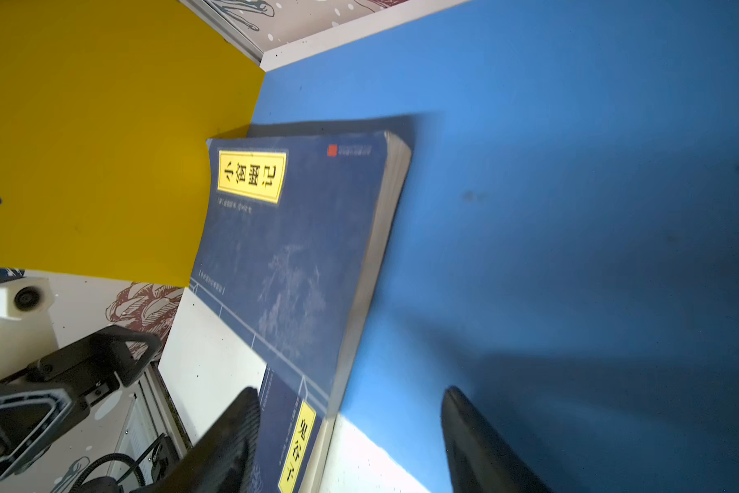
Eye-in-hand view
> How far to the left or right of where the gripper is pointing is the navy book at (304, 196), in mm?
Best guess: 26 mm to the left.
> Tell me how far the end effector's fingertips are from the blue board at (561, 293). (in mm)
Roughly 79 mm.
> Determine the axial distance between the fingertips and the navy book at (304, 196). (in mm)
Estimated 99 mm.
